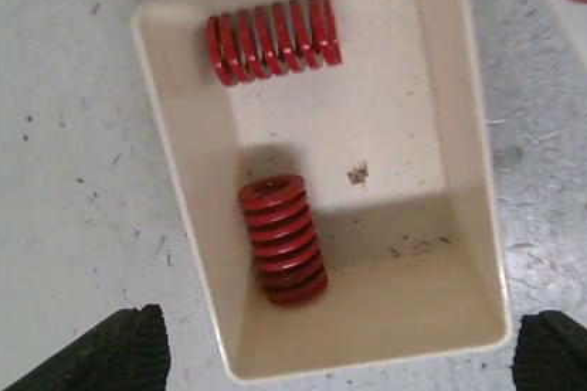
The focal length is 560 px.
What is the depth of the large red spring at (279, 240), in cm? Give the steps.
Actual size ≈ 2.8 cm
Opposite edges: (253, 247), (315, 232)
Size in pixels = √((315 - 253)² + (247 - 232)²) = 64 px
Depth = focal length · actual size / size in pixels = 560 · 2.8 / 64 = 24.5 cm
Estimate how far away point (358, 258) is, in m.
0.266
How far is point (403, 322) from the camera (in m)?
0.222
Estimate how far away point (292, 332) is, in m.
0.227
